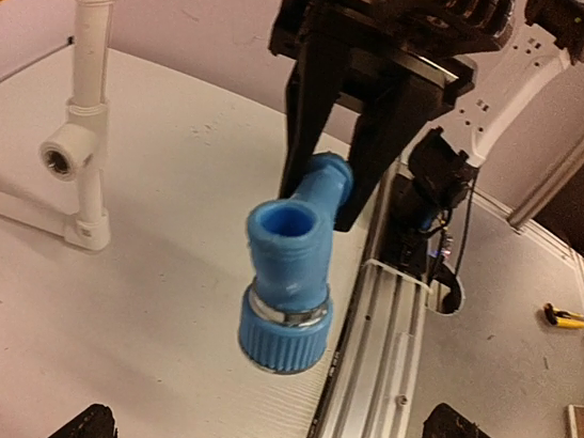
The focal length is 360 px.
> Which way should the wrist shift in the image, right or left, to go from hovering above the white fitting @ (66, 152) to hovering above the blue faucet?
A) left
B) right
B) right
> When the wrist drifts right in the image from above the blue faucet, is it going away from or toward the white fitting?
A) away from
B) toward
A) away from
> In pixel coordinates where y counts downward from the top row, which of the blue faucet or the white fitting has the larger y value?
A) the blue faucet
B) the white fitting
A) the blue faucet
